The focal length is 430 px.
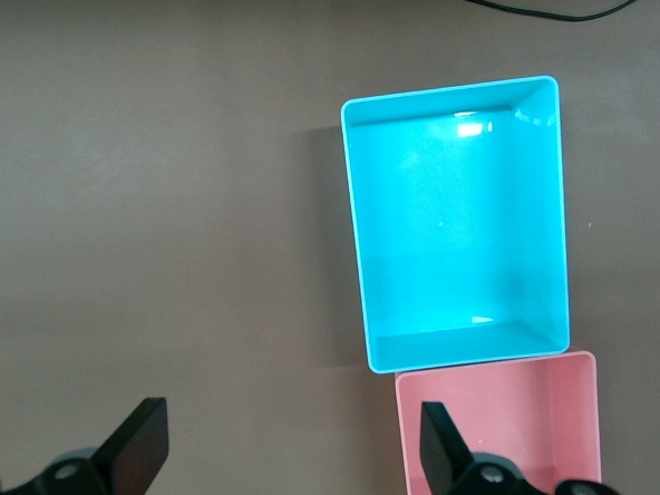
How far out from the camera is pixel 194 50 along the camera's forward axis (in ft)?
1.867

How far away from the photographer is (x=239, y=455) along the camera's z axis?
0.637 meters

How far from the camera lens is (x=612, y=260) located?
59.7 centimetres

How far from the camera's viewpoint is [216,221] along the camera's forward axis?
1.953 feet

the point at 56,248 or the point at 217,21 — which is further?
the point at 56,248

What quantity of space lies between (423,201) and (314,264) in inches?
6.77

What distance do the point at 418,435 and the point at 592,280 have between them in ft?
1.086

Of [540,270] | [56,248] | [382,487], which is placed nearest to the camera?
[540,270]

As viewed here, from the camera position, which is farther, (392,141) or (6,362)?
(6,362)

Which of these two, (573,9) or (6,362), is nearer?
(573,9)

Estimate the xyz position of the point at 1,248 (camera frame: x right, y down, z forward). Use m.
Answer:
(-0.466, 0.001, 0.601)

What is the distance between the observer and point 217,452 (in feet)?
2.087

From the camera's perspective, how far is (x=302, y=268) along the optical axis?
0.603 metres

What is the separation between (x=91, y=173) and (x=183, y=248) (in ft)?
0.528

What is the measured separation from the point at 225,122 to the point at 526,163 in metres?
0.398

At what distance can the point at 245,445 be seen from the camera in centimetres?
63.5

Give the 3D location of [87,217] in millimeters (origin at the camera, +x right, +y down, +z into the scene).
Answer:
(-339, -41, 596)

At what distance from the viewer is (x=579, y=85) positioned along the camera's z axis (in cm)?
57.0

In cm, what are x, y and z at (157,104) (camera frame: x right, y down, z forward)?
(-23.2, -19.2, 57.7)

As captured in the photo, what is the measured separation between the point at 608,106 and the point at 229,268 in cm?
55.5

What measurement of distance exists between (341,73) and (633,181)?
42.0 centimetres

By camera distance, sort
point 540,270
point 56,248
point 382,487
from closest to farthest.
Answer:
point 540,270 → point 56,248 → point 382,487

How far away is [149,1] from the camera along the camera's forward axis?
562 millimetres
